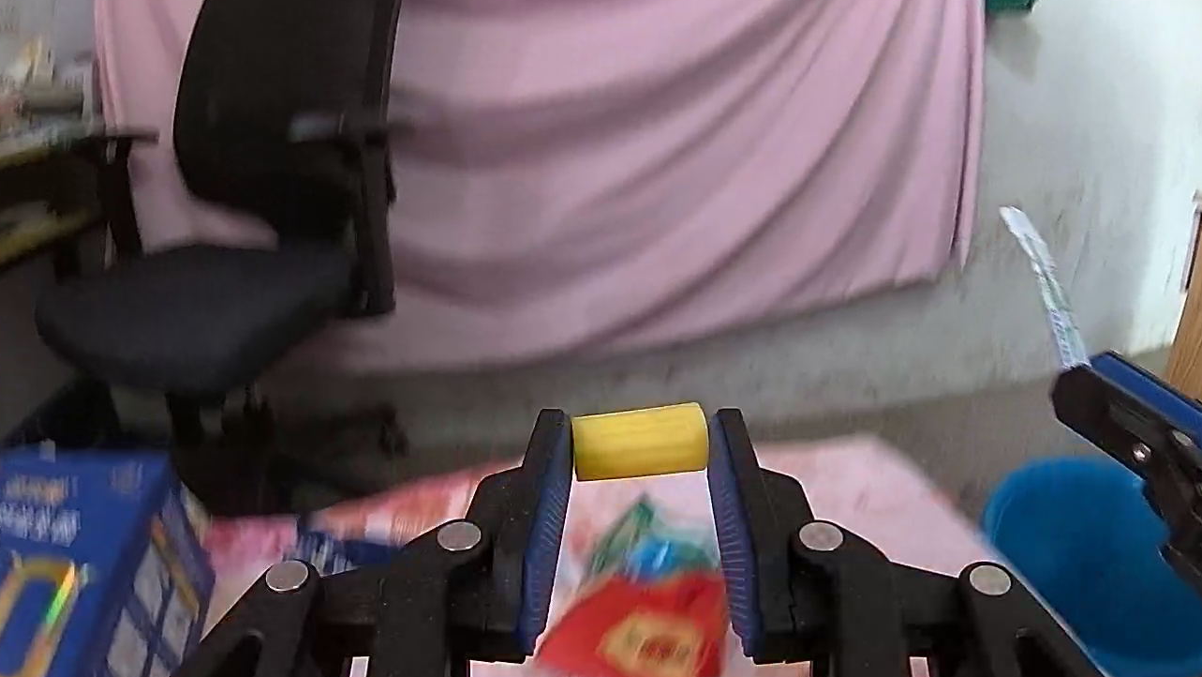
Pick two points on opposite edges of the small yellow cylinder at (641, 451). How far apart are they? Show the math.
Physical size ~ 1.4 cm
Edges: (636, 408), (644, 477)
Size in the image = sqrt((644 - 636)**2 + (477 - 408)**2) = 69 px
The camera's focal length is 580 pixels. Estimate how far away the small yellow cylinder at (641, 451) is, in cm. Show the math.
Distance from the camera = focal length * physical size / size in the image = 580 * 1.4 / 69 = 11.8 cm
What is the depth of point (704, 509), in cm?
30.6
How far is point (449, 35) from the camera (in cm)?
87.4
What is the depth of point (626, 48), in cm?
93.2
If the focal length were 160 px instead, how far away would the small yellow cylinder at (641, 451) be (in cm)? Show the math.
Distance from the camera = focal length * physical size / size in the image = 160 * 1.4 / 69 = 3.2 cm
